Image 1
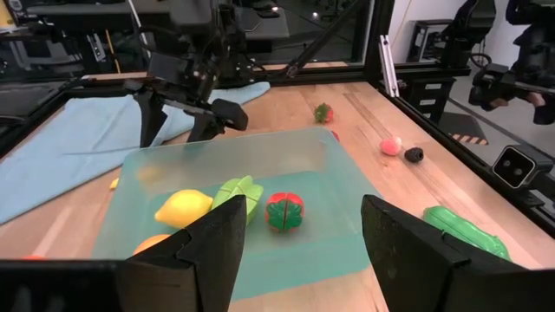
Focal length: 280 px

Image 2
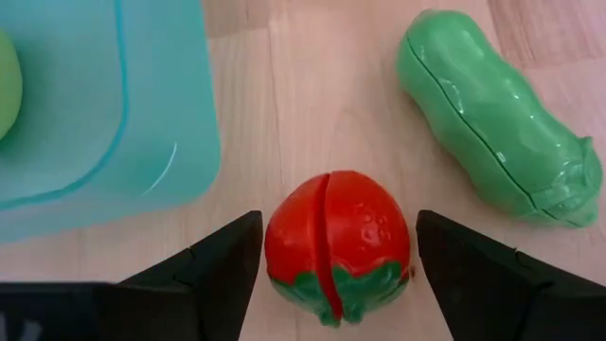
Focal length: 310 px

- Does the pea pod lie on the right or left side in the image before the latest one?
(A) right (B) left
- A
